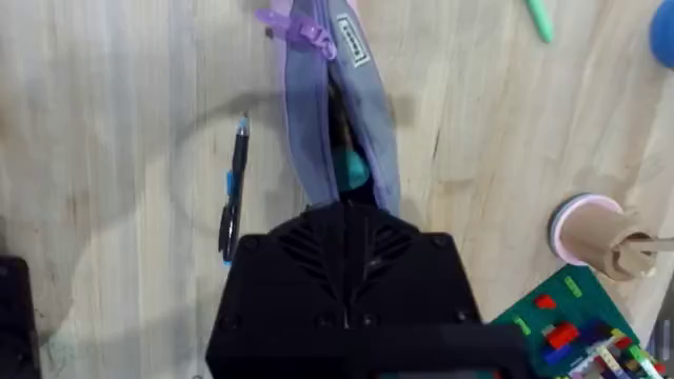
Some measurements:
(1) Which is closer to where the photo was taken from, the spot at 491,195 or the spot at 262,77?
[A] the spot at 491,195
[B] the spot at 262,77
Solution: B
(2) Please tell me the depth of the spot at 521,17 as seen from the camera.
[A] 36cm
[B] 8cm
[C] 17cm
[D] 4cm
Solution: A
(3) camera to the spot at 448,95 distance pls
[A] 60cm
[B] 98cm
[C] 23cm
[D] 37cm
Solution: D
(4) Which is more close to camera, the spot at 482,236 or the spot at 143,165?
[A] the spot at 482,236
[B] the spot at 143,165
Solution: B
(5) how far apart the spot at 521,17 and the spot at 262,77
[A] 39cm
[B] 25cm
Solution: B
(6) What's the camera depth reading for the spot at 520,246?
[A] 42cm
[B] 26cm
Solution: A
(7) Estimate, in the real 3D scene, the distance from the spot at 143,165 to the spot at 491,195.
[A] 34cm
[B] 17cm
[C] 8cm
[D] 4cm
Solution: A
